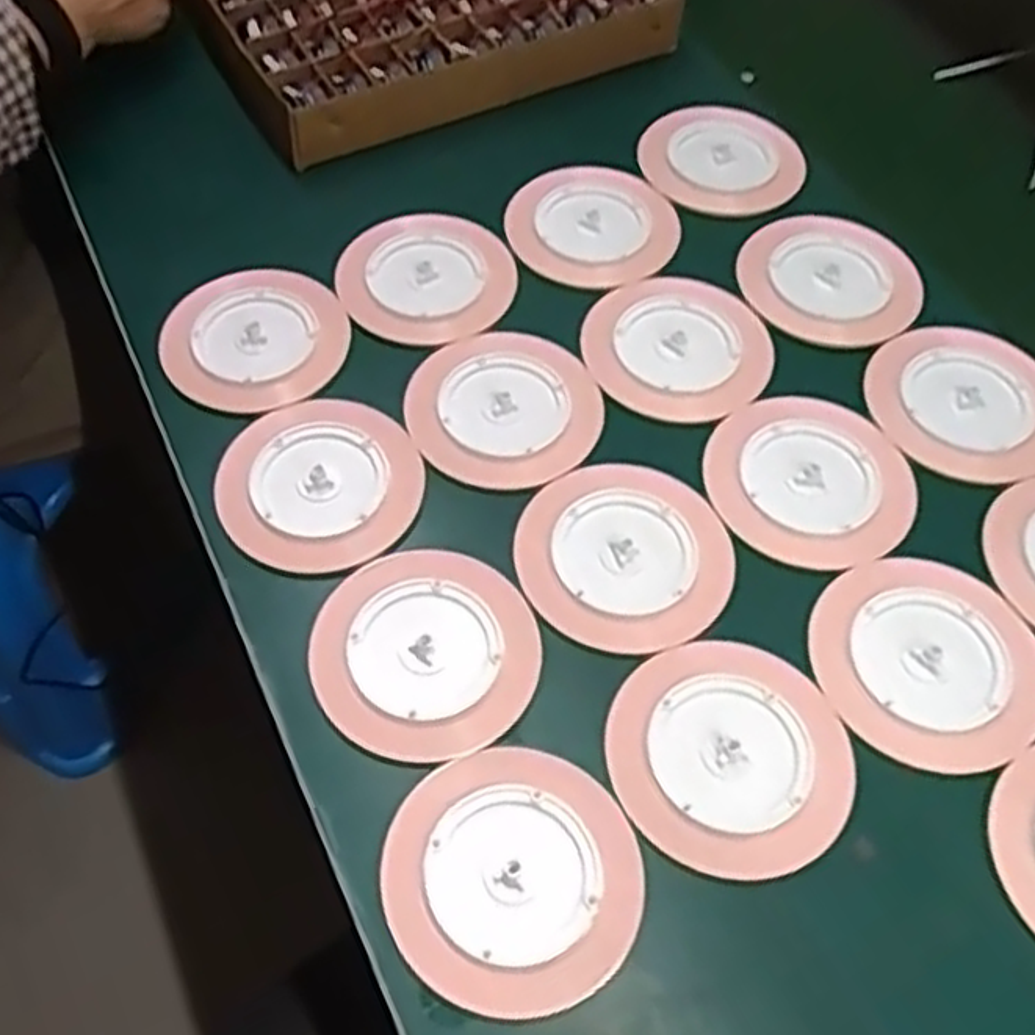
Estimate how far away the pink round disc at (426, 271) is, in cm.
60.4
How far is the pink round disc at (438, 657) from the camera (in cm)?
47.2
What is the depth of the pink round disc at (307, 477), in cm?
52.3
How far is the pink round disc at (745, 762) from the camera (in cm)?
44.3
